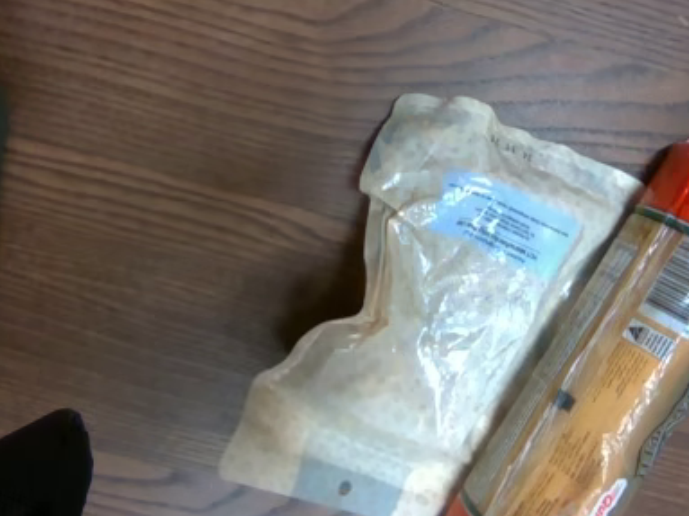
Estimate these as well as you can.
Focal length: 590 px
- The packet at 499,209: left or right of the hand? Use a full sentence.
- In the photo, the packet at 499,209 is found to the right of the gripper.
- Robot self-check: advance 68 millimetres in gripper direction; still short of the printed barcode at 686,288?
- Yes
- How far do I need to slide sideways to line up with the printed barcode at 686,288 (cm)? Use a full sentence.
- The horizontal offset in the image from the tool tip to the printed barcode at 686,288 is 13.9 centimetres right.
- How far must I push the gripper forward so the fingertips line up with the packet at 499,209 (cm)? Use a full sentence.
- Projected onto the approach axis, the distance from the fingertips to the packet at 499,209 comes to 19.3 centimetres.
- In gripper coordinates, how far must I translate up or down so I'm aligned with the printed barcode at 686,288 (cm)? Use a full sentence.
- The gripper's vertical error to the printed barcode at 686,288, expressed in its own frame, is 6.7 centimetres down.
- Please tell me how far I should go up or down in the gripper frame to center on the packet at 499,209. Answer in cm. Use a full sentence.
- In the gripper frame, the vertical correction needed to align with the packet at 499,209 is 4.0 centimetres down.
